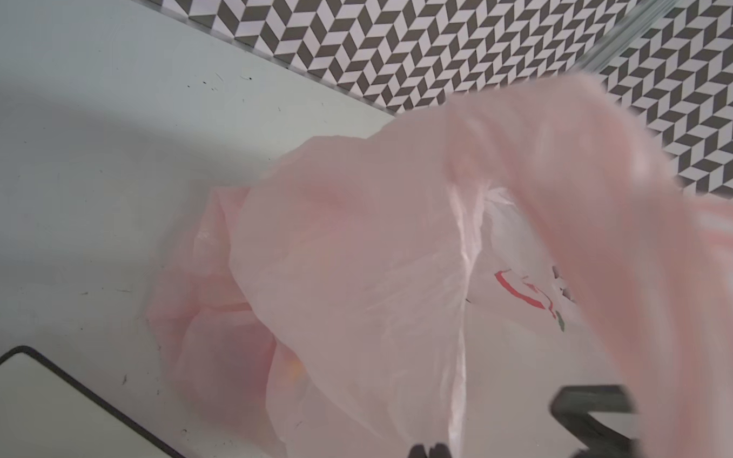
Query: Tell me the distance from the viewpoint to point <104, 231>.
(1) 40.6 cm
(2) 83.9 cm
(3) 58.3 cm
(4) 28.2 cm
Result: 4
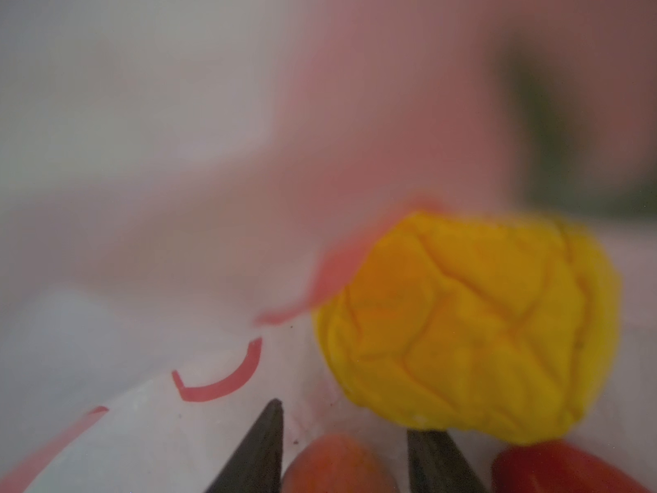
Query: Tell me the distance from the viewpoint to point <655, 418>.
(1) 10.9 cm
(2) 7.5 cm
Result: 2
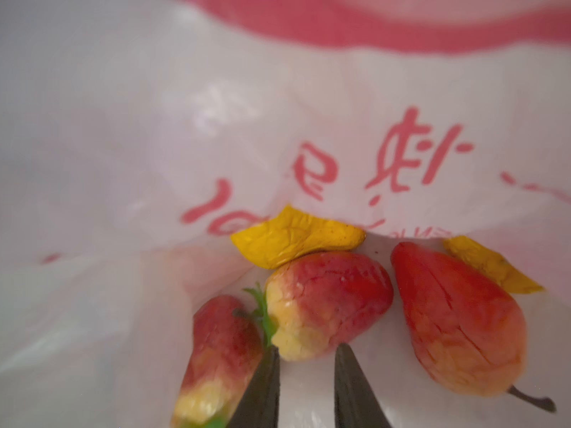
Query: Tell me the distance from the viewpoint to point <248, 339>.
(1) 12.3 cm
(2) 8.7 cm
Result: 1
